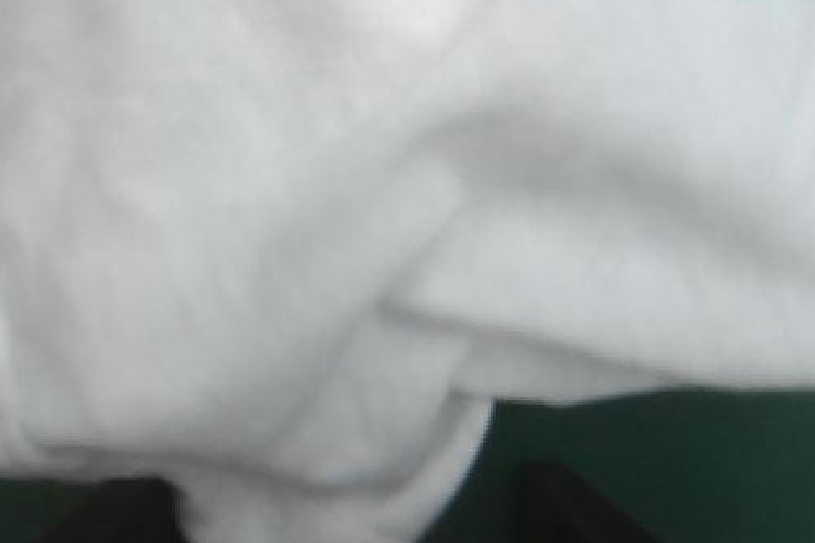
<question>Is the cloth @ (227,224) to the gripper's left or to its right?</question>
<answer>left</answer>
<question>Teleop check: in the wrist view, should I jog up or down to line up with the cloth, and how far?</question>
<answer>up 5 centimeters</answer>
